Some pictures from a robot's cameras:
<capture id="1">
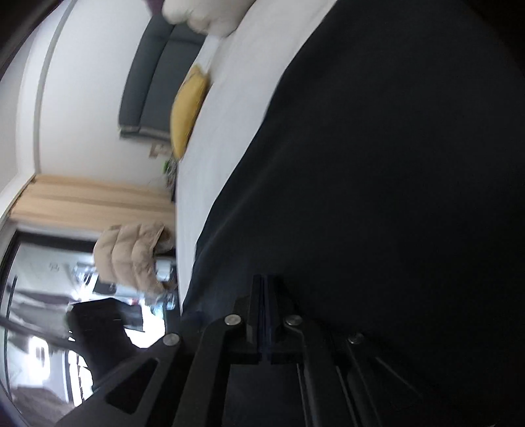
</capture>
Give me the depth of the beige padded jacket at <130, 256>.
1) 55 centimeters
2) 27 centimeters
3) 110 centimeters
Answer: 3
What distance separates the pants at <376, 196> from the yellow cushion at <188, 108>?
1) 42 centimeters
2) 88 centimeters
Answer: 2
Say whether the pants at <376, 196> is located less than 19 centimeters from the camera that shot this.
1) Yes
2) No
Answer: 1
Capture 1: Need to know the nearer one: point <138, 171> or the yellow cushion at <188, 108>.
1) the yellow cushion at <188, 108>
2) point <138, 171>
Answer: 1
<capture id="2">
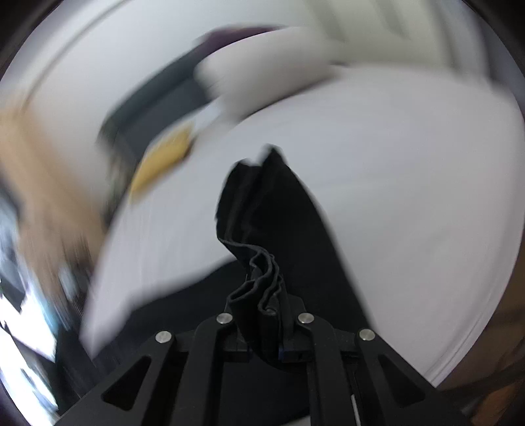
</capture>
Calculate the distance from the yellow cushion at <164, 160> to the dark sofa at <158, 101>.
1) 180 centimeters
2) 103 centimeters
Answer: 2
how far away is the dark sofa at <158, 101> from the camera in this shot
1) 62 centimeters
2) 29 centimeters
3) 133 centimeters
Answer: 3
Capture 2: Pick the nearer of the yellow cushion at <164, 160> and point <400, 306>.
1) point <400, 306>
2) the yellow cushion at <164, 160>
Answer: 1
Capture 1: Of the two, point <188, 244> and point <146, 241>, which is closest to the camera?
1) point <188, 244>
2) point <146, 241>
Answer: 1
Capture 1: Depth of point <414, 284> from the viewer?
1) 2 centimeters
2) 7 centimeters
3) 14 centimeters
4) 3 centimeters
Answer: 2
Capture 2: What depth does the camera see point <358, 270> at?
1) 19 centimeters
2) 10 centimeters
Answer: 1
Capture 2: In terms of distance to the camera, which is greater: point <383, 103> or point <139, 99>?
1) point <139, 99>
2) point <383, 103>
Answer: 1
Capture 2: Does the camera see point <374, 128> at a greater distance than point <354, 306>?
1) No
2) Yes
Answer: 2
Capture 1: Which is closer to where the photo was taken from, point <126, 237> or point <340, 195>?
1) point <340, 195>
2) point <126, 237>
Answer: 1
